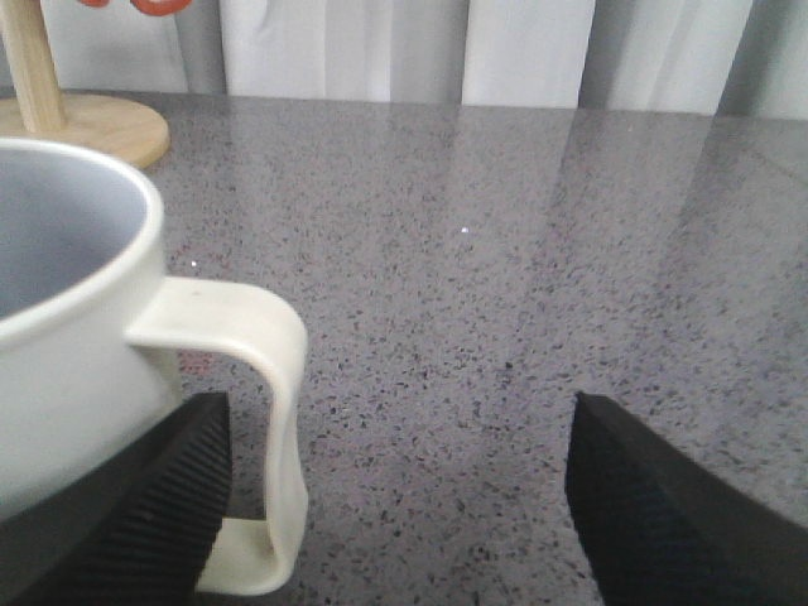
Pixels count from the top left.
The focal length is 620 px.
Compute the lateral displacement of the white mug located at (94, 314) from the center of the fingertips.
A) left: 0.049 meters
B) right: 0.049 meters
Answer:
A
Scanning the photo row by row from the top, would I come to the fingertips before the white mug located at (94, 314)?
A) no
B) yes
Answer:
A
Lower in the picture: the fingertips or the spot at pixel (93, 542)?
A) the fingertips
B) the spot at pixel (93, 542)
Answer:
B
